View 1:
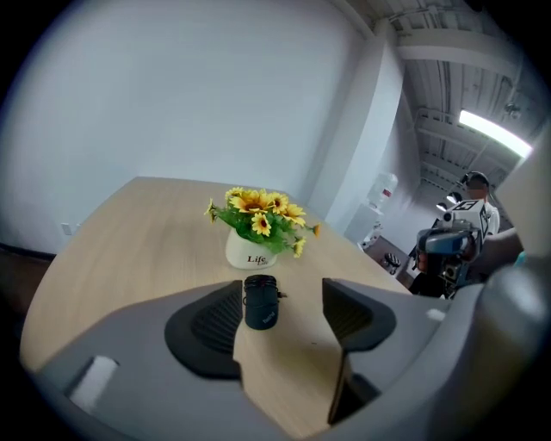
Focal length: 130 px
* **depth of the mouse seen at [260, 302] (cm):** 18.4
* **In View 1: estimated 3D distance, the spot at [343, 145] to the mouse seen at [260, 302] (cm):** 116.9
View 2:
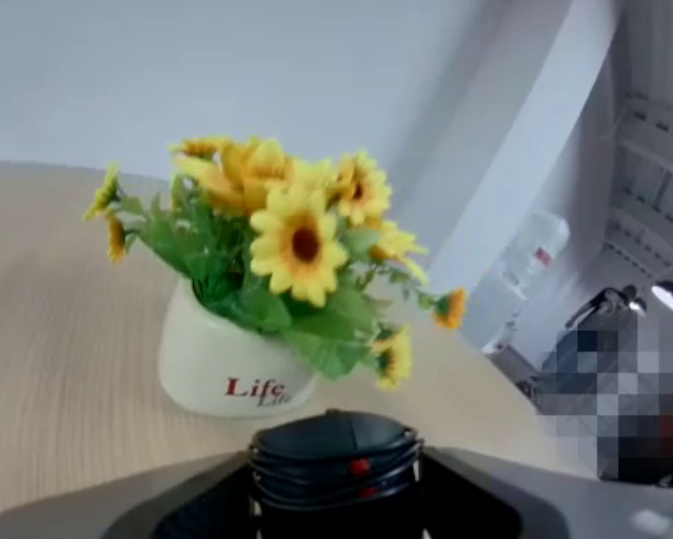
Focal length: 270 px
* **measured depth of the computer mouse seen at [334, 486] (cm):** 7.1
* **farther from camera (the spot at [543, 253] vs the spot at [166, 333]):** spot at [543, 253]
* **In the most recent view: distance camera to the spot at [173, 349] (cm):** 14.1
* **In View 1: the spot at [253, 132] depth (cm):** 68.9
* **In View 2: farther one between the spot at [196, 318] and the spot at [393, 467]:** spot at [196, 318]
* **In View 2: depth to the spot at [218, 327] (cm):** 13.4
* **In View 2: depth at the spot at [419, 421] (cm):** 24.1
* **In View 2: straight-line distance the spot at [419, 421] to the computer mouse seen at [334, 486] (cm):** 20.8
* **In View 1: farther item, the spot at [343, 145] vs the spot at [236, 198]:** spot at [343, 145]
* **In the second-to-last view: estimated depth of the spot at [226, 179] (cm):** 76.6
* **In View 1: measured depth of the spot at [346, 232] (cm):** 159.5
